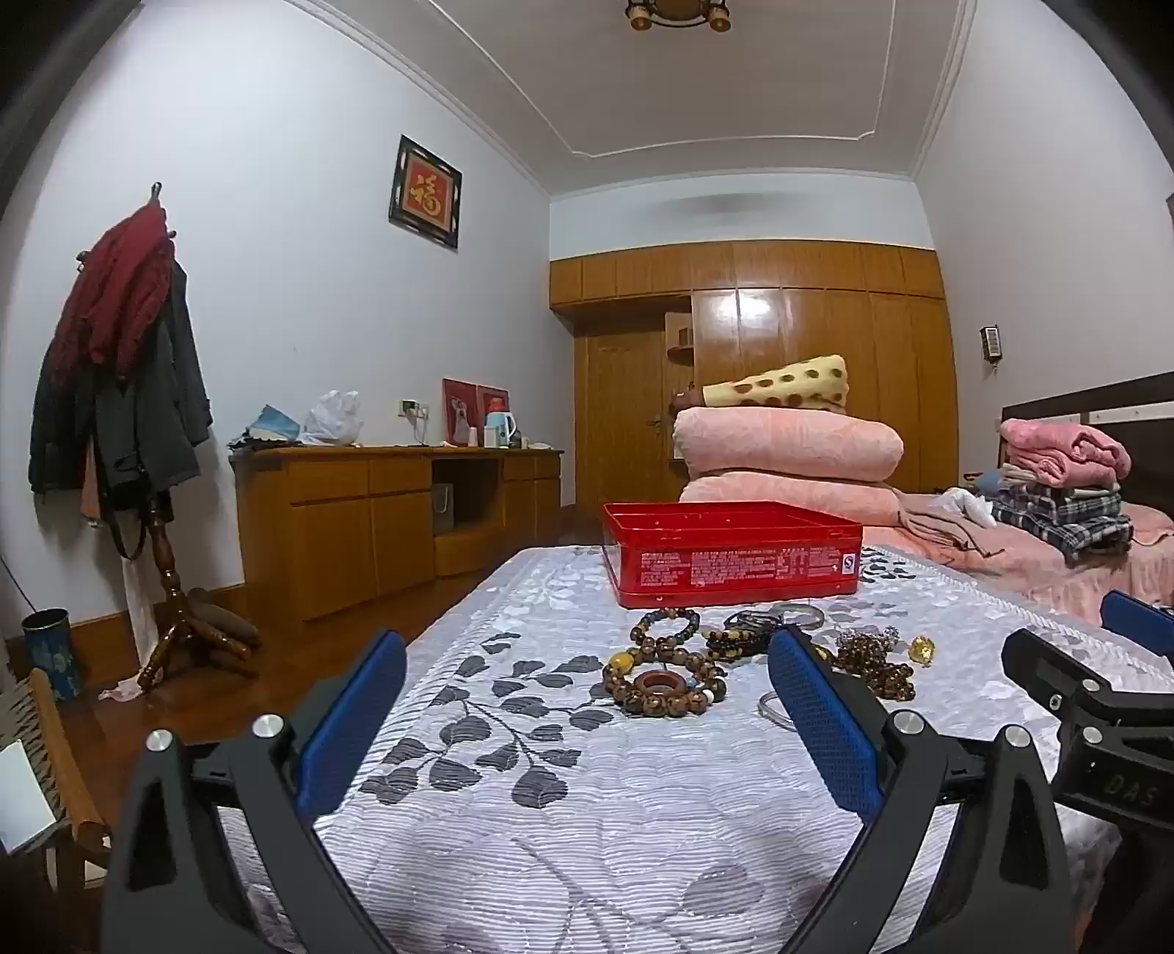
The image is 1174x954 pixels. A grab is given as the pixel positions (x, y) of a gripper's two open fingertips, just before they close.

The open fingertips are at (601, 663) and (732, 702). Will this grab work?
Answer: Yes

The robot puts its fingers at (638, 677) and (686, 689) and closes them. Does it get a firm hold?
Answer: No

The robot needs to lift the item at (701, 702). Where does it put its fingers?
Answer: [[584, 677], [742, 682]]

